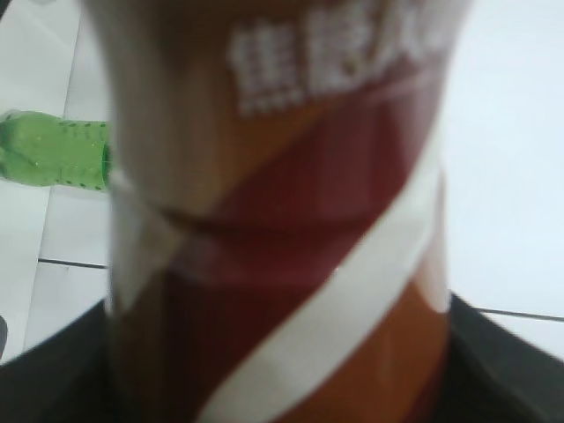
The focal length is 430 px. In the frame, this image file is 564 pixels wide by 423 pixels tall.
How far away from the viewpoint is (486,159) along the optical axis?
0.467 meters

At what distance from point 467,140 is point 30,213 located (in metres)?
0.438

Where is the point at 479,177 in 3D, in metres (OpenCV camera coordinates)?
(0.211, -0.019, 0.468)

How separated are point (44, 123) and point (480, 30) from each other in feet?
1.424

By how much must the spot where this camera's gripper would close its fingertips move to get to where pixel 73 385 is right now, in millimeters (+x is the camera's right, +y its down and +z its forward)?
(-30, 3, -57)

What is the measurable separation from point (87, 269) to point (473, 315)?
45.1cm

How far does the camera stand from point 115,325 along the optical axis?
0.083 m

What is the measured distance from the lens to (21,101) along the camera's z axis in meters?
0.370

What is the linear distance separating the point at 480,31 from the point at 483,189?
6.58 inches

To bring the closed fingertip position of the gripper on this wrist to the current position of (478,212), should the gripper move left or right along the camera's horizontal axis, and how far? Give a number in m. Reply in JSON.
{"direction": "right", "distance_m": 0.211}

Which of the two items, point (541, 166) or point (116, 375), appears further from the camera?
point (541, 166)

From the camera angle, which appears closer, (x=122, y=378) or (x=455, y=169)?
(x=122, y=378)

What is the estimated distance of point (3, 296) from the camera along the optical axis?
14.46 inches

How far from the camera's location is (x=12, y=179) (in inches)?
13.78

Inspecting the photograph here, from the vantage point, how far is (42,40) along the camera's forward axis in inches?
15.45

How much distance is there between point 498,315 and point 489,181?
0.464 feet

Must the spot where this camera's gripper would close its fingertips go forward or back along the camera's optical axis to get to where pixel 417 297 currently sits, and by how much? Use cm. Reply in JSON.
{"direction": "back", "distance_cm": 2.7}

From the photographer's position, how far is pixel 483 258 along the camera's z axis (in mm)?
462

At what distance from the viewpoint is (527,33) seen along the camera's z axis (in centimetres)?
45.8

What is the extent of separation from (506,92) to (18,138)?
1.533 feet

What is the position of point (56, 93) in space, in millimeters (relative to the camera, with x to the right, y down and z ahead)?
(-217, -97, 416)

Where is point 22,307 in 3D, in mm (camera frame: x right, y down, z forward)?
(-237, 101, 396)

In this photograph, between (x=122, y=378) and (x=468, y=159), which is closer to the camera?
(x=122, y=378)

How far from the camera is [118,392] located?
0.076m

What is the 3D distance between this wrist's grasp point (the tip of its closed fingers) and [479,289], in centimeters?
40.7
